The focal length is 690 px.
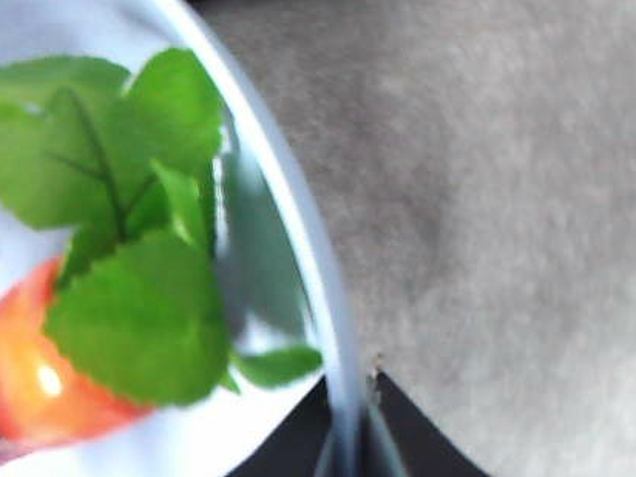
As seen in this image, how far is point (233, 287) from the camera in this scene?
156 millimetres

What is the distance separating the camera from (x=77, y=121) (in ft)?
0.47

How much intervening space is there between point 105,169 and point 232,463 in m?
0.08

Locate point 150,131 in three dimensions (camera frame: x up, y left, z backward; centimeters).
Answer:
(2.1, 3.3, -13.8)

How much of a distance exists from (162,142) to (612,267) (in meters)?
0.12

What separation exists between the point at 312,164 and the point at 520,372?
100mm

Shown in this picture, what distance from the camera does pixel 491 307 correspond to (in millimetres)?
205

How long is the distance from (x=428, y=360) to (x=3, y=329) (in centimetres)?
12.0

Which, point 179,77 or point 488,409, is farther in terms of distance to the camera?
point 488,409

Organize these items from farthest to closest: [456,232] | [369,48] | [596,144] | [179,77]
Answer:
[369,48] → [456,232] → [596,144] → [179,77]

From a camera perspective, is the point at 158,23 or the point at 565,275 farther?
the point at 565,275

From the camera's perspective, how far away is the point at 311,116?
0.25 m

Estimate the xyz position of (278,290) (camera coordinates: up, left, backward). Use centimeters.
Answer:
(-1.1, 0.9, -15.1)

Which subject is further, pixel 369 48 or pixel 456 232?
pixel 369 48

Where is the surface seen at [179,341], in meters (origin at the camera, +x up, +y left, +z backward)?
(-0.021, 0.028, -0.141)

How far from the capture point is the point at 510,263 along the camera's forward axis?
20.3 centimetres

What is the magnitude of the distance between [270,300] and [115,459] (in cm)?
8.6

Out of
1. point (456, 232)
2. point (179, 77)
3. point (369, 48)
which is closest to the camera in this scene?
point (179, 77)

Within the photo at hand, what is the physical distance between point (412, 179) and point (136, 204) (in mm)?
103

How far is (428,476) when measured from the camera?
0.09 metres

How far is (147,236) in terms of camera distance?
0.458 feet

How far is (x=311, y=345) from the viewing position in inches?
5.95

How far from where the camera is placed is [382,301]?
226mm
